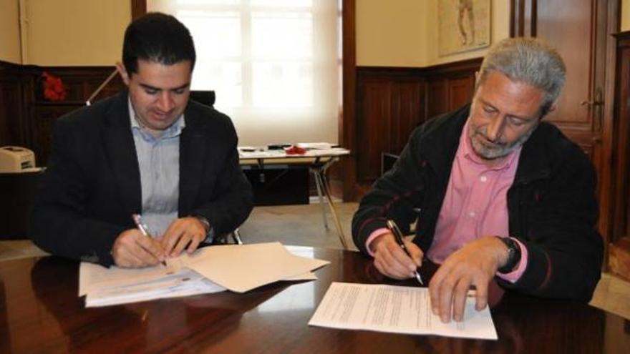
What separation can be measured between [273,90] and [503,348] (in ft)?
17.9

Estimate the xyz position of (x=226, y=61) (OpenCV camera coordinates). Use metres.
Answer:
(-0.91, -1.19, 6.09)

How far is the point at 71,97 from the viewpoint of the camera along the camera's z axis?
579cm

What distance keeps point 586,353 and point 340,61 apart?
5.47 m

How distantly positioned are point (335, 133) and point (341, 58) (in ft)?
2.65

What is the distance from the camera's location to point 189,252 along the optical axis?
1403 mm

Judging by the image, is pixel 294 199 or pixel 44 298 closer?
pixel 44 298

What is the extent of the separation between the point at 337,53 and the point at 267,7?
0.87 m

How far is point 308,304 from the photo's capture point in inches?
43.6

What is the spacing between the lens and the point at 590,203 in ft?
4.43

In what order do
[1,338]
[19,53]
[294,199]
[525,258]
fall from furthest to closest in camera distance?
[19,53] → [294,199] → [525,258] → [1,338]

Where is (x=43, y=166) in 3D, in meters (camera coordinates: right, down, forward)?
(-2.52, -0.09, 5.45)

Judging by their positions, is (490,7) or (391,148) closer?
(490,7)

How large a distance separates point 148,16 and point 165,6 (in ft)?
15.8

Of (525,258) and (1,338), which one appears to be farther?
(525,258)

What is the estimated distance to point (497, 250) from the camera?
1.12 meters

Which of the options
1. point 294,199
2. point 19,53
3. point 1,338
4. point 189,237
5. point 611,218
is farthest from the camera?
point 19,53

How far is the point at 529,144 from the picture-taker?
146 cm

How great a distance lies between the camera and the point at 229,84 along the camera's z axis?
6121 millimetres

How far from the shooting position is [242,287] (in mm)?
1180

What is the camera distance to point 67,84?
5766mm

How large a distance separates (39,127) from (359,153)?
10.5 ft

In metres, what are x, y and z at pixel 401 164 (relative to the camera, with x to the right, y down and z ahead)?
(0.24, -0.03, 1.66)
